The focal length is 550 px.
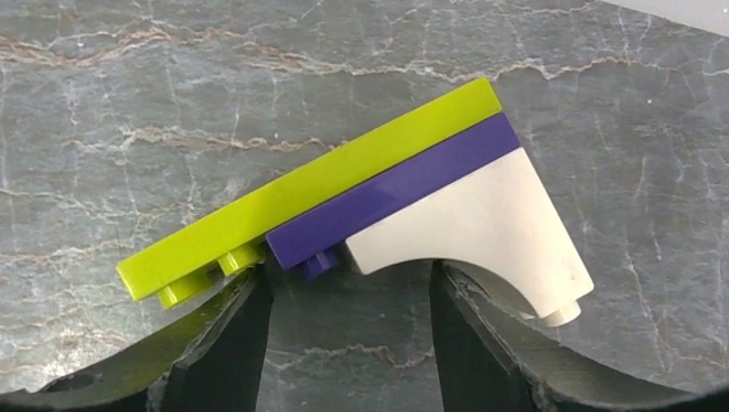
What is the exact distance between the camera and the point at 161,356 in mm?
85

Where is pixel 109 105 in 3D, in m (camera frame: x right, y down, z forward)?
(-0.071, -0.028, 0.153)

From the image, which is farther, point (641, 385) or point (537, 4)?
point (537, 4)

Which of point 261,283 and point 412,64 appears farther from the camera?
point 412,64

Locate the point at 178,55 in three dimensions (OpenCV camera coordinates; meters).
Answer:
(-0.053, -0.043, 0.156)

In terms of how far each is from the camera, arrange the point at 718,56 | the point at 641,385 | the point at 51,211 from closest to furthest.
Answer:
1. the point at 641,385
2. the point at 51,211
3. the point at 718,56

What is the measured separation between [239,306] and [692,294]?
136 millimetres

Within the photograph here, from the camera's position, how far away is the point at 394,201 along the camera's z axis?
0.421ft

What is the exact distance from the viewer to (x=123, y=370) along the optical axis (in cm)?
7.9

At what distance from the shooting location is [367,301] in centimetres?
15.7

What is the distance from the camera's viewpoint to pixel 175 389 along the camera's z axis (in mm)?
74

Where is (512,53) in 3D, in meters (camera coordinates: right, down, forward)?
(0.044, -0.046, 0.167)

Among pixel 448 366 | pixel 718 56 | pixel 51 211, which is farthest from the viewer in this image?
pixel 718 56

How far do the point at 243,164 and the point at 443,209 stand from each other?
6.0cm

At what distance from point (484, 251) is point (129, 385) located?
3.35 inches

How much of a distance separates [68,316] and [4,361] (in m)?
0.020

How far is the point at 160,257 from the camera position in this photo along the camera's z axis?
4.94 inches

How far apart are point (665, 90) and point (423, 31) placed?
77mm

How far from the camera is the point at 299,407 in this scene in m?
0.153

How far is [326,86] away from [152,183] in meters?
0.056

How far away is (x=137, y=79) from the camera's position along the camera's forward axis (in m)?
0.155

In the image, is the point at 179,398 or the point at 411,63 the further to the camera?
the point at 411,63

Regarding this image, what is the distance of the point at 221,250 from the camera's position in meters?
0.126
